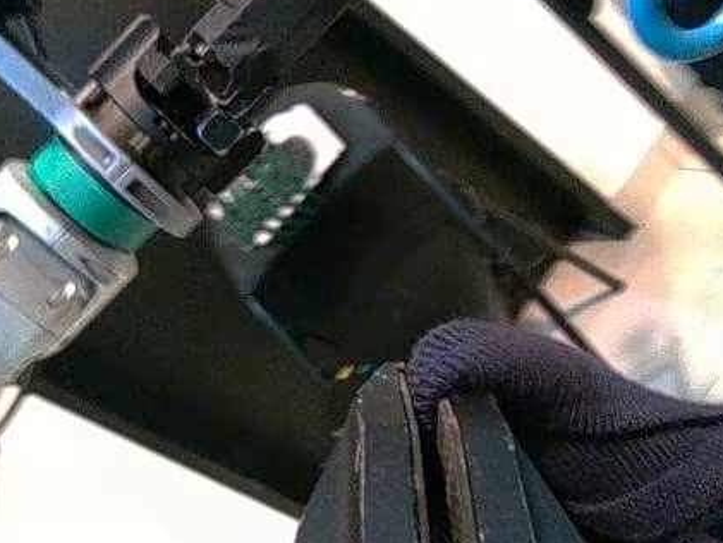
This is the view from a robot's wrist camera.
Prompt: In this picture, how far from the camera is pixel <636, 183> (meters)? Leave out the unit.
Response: 1.149

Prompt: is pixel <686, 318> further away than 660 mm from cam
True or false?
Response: True

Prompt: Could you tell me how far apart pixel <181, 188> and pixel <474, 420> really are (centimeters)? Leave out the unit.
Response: 17.8

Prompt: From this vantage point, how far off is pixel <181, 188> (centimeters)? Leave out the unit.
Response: 23.7

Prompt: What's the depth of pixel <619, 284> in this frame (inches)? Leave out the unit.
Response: 44.1

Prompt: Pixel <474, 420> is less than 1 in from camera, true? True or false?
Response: False

